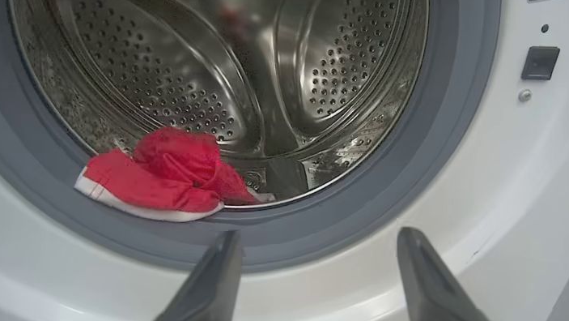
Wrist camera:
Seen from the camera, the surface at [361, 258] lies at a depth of 32 cm.
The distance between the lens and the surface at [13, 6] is 27 cm.
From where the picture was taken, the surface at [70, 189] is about 27 cm away.
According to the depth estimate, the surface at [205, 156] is 35 cm from the camera.
